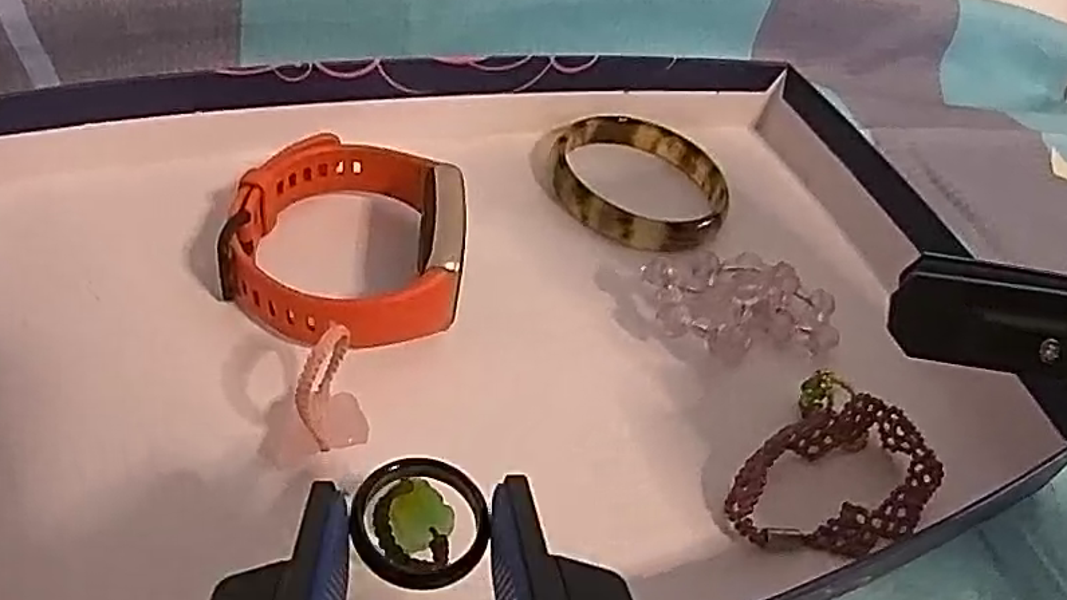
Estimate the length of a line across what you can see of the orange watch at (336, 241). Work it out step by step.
Physical size ≈ 6.0 cm
Edges: (224, 224), (462, 262)
Apparent size = sqrt((462 - 224)^2 + (262 - 224)^2) = 241 px
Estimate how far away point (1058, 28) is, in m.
0.455
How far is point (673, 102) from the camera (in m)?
0.288
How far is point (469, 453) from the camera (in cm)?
18.5
